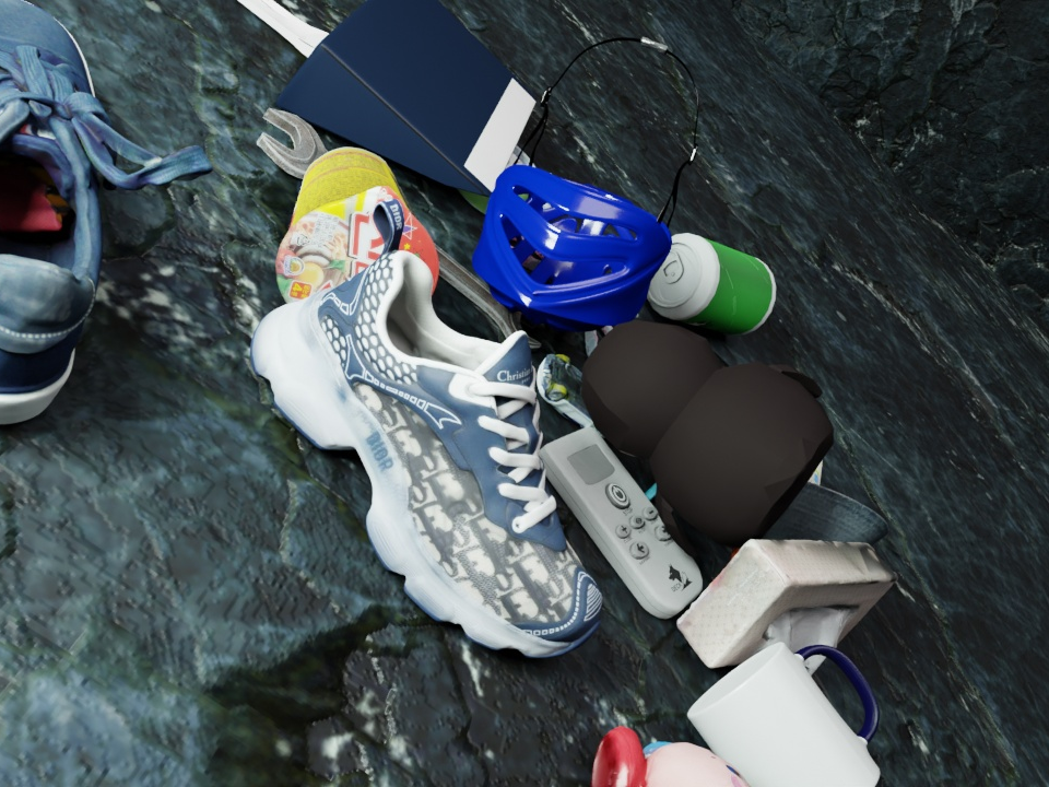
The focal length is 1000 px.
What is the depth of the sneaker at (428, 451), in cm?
57.5
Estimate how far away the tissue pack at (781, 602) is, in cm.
74.2
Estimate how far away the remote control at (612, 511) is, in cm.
73.3
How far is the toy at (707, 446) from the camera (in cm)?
72.9
